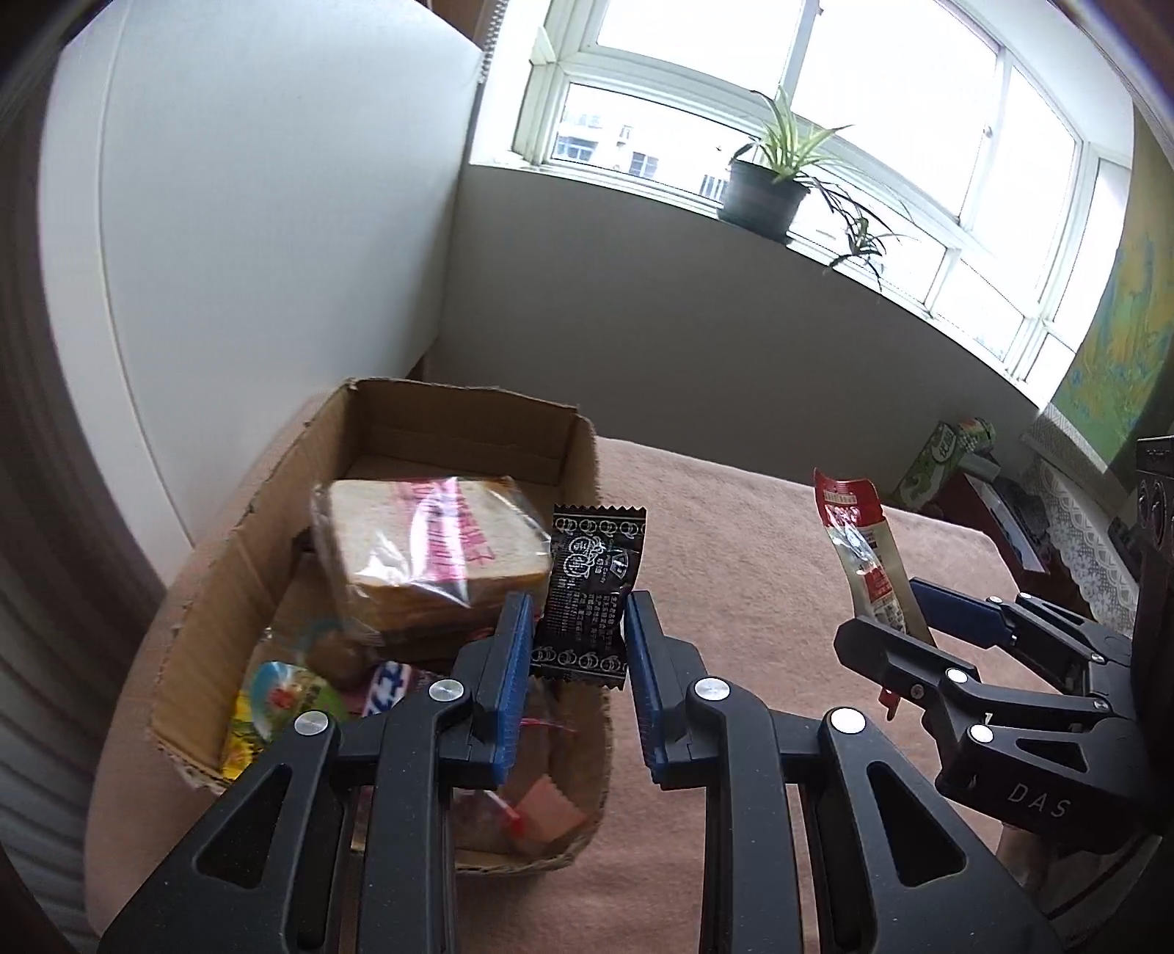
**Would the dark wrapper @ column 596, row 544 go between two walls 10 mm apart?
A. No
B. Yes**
A

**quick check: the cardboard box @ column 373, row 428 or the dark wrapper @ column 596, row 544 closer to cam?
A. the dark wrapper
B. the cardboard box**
A

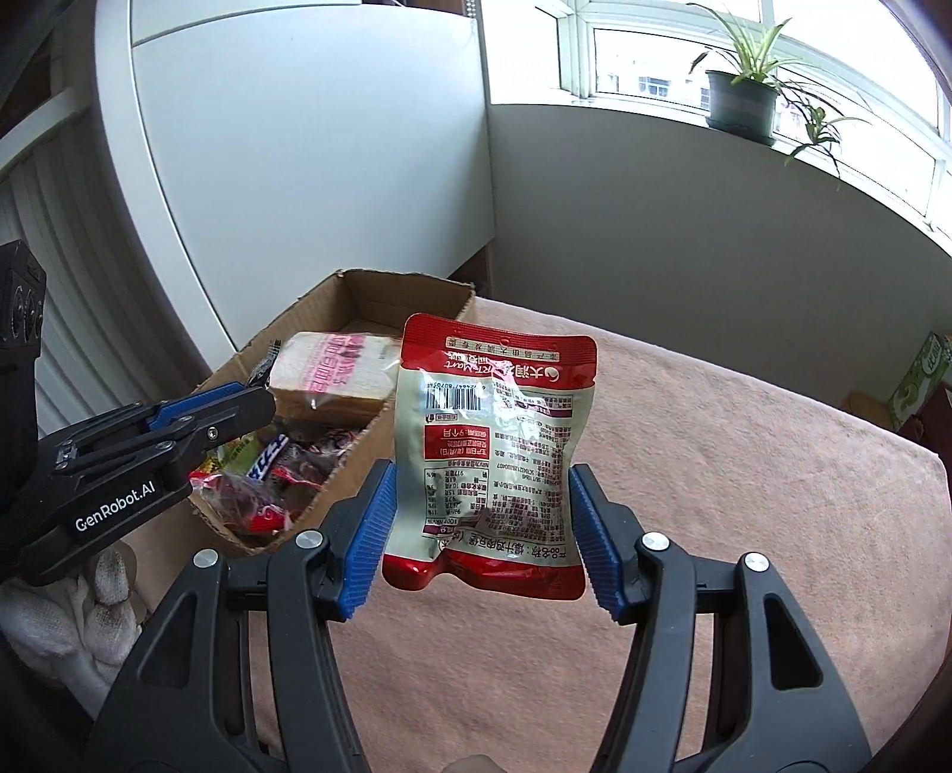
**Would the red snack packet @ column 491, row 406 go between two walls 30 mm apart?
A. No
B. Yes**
A

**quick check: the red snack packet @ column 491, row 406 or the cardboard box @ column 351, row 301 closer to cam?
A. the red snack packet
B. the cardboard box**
A

